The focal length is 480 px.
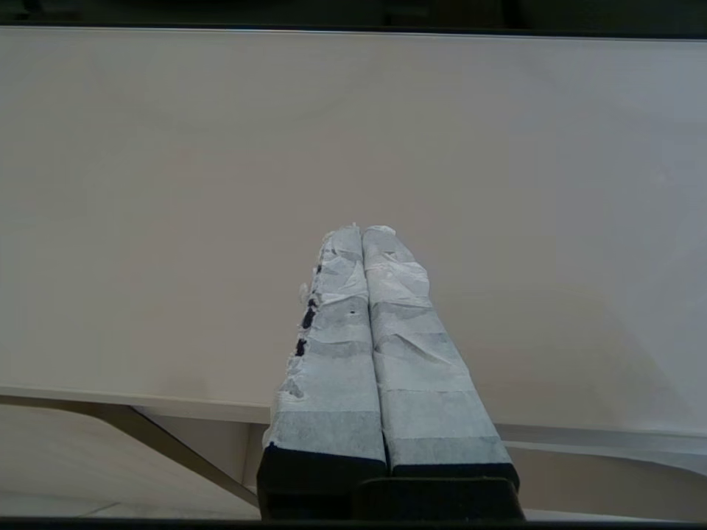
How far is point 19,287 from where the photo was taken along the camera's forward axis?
0.248 metres

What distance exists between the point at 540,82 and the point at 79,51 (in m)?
0.340

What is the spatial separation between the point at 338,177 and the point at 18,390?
20.6cm

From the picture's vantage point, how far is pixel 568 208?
28.5 centimetres

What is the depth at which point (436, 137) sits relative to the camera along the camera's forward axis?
12.28 inches

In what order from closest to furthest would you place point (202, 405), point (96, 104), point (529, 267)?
point (202, 405) → point (529, 267) → point (96, 104)

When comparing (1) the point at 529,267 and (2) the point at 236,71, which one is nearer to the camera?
(1) the point at 529,267

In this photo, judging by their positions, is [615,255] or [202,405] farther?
[615,255]

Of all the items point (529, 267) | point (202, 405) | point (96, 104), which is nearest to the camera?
point (202, 405)

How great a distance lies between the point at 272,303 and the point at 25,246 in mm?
150

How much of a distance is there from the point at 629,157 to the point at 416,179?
13.3 cm

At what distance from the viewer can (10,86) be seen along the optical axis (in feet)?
1.080

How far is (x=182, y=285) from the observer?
0.828 ft

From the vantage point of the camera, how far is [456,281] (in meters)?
0.258

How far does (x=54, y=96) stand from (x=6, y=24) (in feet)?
0.340

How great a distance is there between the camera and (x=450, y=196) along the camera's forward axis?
288mm

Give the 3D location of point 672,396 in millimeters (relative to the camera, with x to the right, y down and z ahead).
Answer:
(148, 61, 230)

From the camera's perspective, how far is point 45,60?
13.56 inches

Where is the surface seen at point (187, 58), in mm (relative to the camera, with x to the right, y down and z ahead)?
(-123, -153, 348)

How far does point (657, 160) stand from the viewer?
30.6 centimetres

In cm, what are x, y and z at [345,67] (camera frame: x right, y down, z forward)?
(-0.6, -14.2, 34.5)

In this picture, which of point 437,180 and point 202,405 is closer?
point 202,405

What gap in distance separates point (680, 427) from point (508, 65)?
0.830 ft
